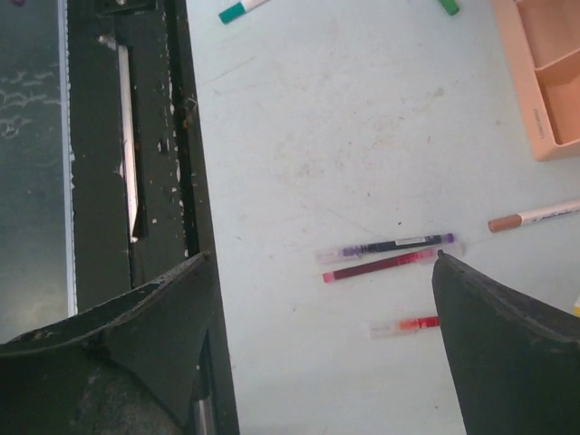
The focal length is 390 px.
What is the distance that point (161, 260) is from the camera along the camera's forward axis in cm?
41.9

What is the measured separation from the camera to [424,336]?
0.37 meters

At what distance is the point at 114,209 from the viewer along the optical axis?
1.425 feet

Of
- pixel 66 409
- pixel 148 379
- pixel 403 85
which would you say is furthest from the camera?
pixel 403 85

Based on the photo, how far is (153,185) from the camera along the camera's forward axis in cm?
43.8

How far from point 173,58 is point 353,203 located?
272mm

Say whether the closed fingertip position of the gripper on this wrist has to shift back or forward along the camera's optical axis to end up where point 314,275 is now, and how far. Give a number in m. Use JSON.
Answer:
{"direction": "forward", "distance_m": 0.248}

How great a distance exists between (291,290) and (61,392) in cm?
33.7

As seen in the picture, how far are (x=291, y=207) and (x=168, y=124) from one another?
16.9cm

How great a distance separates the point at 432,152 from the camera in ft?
1.33

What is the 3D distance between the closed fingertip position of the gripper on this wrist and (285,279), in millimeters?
256

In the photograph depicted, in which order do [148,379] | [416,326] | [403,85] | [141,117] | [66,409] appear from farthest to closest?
[141,117] > [403,85] > [416,326] > [148,379] > [66,409]

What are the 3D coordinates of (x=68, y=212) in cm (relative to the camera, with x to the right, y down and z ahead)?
(-23.6, -0.5, 44.2)

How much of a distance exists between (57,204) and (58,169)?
4.0 cm

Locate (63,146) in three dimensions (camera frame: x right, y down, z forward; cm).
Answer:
(-25.0, -7.9, 45.8)

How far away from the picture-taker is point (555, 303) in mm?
357

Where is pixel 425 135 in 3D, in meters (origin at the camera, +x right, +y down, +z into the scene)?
(0.146, -0.088, 0.409)

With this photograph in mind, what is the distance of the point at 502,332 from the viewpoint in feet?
0.28

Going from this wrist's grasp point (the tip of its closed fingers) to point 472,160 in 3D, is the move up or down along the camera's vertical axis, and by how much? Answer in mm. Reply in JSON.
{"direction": "up", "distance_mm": 77}

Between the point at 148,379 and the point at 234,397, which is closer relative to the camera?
the point at 148,379

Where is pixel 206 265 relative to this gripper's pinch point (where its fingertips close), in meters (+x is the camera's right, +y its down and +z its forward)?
(-0.042, 0.000, -0.009)

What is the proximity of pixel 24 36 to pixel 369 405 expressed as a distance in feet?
1.87

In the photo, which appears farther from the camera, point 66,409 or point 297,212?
point 297,212

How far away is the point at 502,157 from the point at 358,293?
0.21m

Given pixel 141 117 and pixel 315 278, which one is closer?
pixel 315 278

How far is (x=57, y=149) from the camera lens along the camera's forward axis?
0.46m

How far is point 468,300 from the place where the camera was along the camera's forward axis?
0.11 metres
